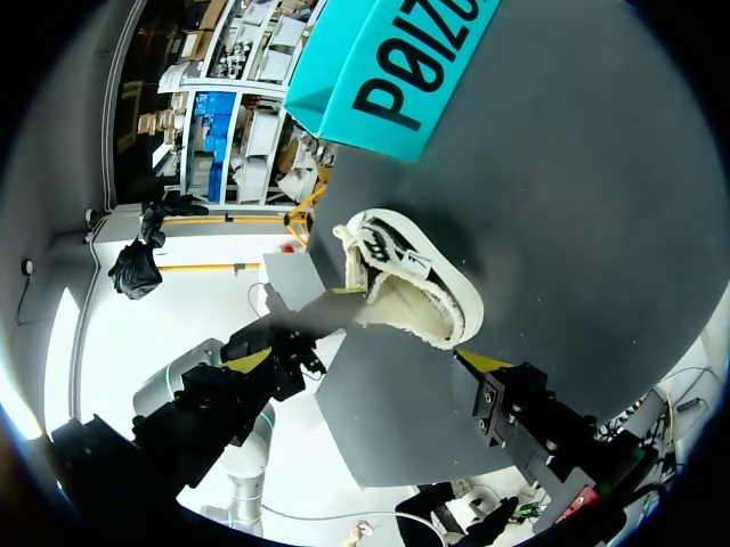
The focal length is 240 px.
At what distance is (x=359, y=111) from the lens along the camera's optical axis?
0.232 m

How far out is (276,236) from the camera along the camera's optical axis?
2258mm

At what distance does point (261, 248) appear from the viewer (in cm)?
225.7

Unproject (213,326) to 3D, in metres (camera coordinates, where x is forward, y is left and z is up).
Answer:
(1.525, 1.156, -0.425)

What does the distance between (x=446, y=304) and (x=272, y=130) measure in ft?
6.948

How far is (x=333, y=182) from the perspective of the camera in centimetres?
54.7

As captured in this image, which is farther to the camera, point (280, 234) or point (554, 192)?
point (280, 234)

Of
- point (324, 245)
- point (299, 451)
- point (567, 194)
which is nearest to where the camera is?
point (567, 194)

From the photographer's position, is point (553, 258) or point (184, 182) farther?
point (184, 182)

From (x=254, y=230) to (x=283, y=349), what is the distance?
2.214 m

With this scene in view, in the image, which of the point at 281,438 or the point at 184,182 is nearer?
the point at 281,438

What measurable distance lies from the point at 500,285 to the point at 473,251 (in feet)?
0.168

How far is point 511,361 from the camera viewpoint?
0.214m

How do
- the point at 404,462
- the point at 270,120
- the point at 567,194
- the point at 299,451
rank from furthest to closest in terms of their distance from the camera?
the point at 270,120 → the point at 299,451 → the point at 404,462 → the point at 567,194

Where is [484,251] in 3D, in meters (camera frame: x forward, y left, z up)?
(0.246, -0.131, 0.021)

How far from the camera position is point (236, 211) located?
6.925 ft

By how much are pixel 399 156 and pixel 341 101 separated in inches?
4.70

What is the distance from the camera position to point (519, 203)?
0.205 m

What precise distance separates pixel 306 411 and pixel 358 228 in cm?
144.6

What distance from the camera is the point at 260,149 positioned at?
177.5 cm

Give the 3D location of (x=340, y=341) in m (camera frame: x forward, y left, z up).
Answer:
(0.537, 0.060, -0.163)

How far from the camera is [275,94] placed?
1.495 meters

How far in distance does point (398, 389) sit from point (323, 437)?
1.281 metres
